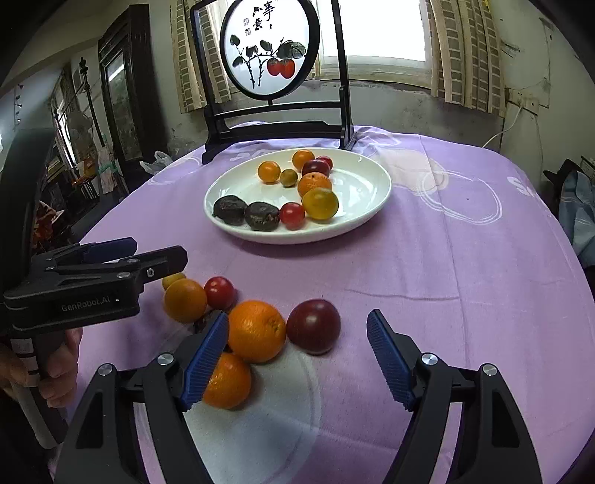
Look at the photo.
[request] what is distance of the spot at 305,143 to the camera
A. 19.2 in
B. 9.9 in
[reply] A
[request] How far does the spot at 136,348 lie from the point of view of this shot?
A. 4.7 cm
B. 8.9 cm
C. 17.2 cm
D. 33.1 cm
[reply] C
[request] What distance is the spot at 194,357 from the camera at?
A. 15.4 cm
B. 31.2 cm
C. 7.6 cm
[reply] C
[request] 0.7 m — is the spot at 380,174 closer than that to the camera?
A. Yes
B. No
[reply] A
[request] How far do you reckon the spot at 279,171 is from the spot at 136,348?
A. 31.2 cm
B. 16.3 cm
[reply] A
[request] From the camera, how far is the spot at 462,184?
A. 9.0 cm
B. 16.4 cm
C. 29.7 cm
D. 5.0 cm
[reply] C
